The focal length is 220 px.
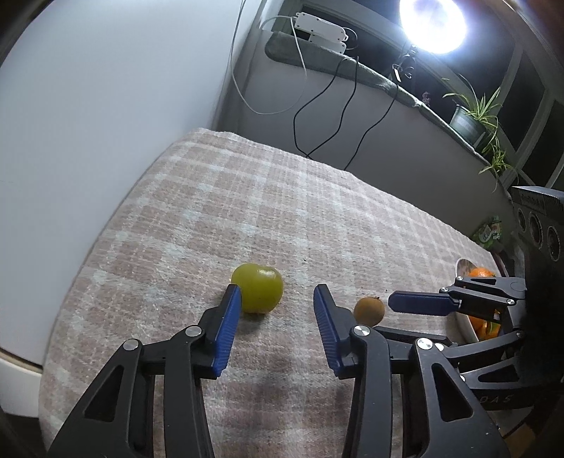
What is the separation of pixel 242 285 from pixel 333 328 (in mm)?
63

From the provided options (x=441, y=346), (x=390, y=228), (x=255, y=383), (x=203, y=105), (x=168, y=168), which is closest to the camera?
(x=441, y=346)

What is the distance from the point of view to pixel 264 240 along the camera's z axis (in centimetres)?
18.3

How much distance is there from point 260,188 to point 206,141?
10.9 cm

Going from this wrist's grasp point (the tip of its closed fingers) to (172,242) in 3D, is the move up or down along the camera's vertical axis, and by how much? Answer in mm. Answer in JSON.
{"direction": "up", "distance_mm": 28}

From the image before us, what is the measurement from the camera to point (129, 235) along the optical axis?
14.0cm

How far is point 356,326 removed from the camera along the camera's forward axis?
7.9cm

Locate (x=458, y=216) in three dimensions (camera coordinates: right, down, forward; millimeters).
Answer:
(781, -75, 693)

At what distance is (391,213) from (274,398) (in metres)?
0.291

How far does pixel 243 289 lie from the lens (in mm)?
125

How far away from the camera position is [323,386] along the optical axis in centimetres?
11.4

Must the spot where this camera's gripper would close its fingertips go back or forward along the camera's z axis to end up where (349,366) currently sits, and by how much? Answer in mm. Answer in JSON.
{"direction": "back", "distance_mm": 66}

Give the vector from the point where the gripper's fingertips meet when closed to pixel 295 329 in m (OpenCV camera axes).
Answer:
(0.012, 0.031, 0.008)

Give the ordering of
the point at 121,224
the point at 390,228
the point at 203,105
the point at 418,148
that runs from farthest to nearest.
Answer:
the point at 418,148, the point at 203,105, the point at 390,228, the point at 121,224

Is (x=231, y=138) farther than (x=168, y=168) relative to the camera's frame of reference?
Yes

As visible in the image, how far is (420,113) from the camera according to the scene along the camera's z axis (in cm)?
44.4

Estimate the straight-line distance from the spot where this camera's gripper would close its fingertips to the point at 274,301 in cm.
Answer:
0.8

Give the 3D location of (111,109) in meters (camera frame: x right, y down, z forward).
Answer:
(-0.127, -0.096, 0.108)

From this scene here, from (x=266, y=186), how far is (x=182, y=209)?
96 millimetres

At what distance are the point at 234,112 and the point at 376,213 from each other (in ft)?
1.498

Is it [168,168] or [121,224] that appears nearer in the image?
[121,224]

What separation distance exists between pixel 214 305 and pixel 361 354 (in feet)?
0.317

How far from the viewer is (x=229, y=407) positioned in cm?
9.1

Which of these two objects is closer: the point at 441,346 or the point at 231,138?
the point at 441,346

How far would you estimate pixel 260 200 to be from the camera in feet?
0.703

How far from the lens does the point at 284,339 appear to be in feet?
0.429

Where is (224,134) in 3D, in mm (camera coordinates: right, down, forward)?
(-76, -142, 280)
